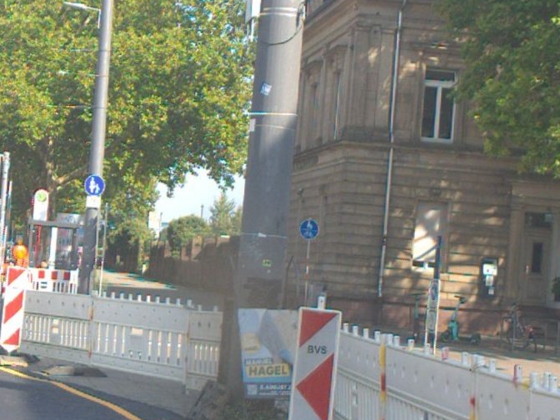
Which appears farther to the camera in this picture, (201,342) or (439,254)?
(439,254)

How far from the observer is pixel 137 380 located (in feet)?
57.2

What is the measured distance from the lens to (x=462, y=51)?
38.2 m

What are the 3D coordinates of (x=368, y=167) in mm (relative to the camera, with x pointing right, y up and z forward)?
(2685, 1216, 42234)

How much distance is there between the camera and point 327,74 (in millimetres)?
46204

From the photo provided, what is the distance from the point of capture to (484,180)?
42917 mm

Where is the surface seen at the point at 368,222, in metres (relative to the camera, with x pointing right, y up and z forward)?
(2.68, -0.37, 42.23)

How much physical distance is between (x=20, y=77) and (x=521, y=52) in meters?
25.2

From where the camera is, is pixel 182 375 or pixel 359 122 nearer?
pixel 182 375

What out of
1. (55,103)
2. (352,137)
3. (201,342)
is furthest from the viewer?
(55,103)

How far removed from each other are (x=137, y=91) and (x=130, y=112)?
376 cm

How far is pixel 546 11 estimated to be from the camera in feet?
123

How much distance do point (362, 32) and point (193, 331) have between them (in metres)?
26.9

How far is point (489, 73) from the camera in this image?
3835 centimetres

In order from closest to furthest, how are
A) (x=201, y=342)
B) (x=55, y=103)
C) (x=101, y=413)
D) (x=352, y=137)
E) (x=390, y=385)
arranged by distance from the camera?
(x=390, y=385)
(x=101, y=413)
(x=201, y=342)
(x=352, y=137)
(x=55, y=103)

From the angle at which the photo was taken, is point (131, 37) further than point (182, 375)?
Yes

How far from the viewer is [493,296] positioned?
4291cm

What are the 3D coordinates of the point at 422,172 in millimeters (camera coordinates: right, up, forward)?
(4319, 1086, 42573)

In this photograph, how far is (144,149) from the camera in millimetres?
66874

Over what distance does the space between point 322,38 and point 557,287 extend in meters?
11.1

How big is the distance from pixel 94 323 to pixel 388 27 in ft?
85.2

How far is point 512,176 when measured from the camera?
141 feet

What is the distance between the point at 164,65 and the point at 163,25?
2.88m
